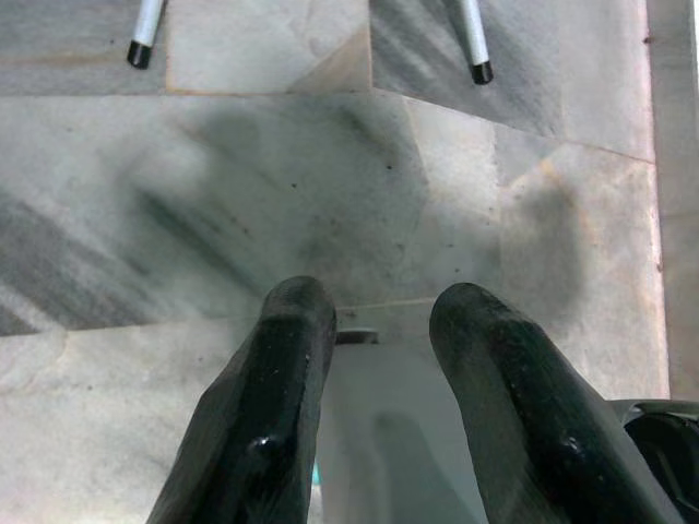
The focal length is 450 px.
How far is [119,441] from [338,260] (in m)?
0.378

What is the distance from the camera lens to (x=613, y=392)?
71.3 cm

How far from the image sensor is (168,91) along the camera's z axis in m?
0.617

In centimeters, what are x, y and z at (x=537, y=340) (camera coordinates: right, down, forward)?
(2.9, 1.2, 6.9)

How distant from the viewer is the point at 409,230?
2.175ft

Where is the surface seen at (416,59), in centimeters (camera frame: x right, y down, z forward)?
(9.5, -31.9, 68.2)

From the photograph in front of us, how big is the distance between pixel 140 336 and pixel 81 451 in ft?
0.532

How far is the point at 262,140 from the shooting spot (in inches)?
24.96

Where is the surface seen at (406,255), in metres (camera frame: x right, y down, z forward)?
(0.077, -0.014, 0.660)

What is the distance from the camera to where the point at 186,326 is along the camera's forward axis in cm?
60.3

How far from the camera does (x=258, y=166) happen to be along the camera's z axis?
2.069ft

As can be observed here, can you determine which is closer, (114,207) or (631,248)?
(114,207)

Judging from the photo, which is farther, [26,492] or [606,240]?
[606,240]

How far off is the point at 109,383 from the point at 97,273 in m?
0.148

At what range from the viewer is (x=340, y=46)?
2.174 feet

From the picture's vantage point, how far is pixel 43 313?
0.576m

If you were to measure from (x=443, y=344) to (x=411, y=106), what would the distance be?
640 millimetres

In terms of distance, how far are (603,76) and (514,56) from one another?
0.544 feet

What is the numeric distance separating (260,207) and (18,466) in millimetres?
453

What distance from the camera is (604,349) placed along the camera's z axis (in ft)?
2.349
